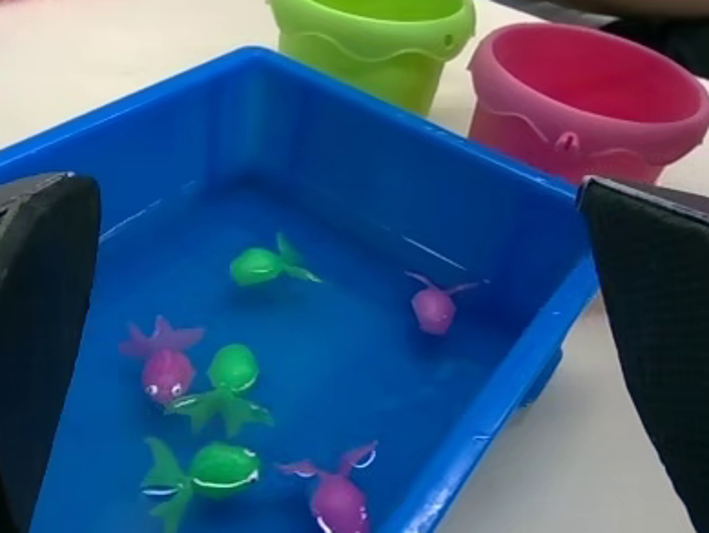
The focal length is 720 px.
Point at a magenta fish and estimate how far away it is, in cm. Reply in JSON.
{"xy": [166, 376], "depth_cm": 25.7}
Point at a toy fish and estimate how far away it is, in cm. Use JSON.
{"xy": [339, 502], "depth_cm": 22.3}
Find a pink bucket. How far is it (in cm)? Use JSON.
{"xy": [582, 128], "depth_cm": 30.1}
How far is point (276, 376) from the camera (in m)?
0.274
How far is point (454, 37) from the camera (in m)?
0.364
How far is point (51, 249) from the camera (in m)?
0.076
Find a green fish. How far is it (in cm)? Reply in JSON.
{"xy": [259, 265], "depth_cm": 31.8}
